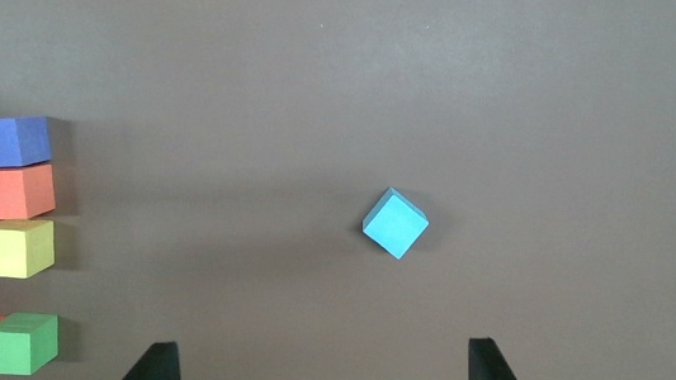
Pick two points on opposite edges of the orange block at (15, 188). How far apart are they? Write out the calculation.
Real size ≈ 6.3 cm
Edge pixels: (13, 169), (18, 218)
Apparent size = √((18 − 13)² + (218 − 169)²) = 49 px
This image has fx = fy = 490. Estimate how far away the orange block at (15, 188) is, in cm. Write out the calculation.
Distance from the camera = focal length × real size / apparent size = 490 × 6.3 / 49 = 63.0 cm
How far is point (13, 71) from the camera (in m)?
0.644
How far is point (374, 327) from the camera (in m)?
0.689
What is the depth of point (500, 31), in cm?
63.4
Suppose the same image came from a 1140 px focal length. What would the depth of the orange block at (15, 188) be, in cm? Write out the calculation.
Distance from the camera = focal length × real size / apparent size = 1140 × 6.3 / 49 = 146.6 cm
